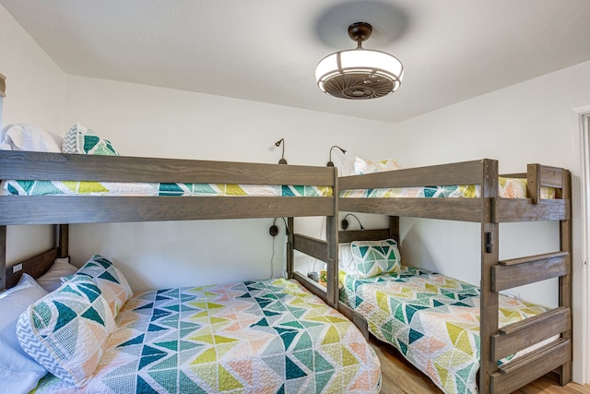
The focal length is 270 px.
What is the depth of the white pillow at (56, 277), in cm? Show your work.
Endpoints: (38, 284), (68, 257)
True size ≈ 28.6 cm
Size in pixels = √((68 − 38)² + (284 − 257)²) = 40 px
Distance from the camera = focal length × true size ÷ size in pixels = 270 × 28.6 ÷ 40 = 193.1 cm
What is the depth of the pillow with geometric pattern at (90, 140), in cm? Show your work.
Endpoints: (61, 150), (118, 153)
True size ≈ 35.1 cm
Size in pixels = √((118 − 61)² + (153 − 150)²) = 57 px
Distance from the camera = focal length × true size ÷ size in pixels = 270 × 35.1 ÷ 57 = 166.3 cm
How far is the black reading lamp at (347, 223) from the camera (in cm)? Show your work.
Endpoints: (340, 227), (364, 227)
True size ≈ 29.1 cm
Size in pixels = 364 − 340 = 24 px
Distance from the camera = focal length × true size ÷ size in pixels = 270 × 29.1 ÷ 24 = 327.4 cm
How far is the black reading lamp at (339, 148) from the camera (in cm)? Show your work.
Endpoints: (326, 165), (344, 148)
True size ≈ 30.3 cm
Size in pixels = √((344 − 326)² + (165 − 148)²) = 25 px
Distance from the camera = focal length × true size ÷ size in pixels = 270 × 30.3 ÷ 25 = 327.2 cm
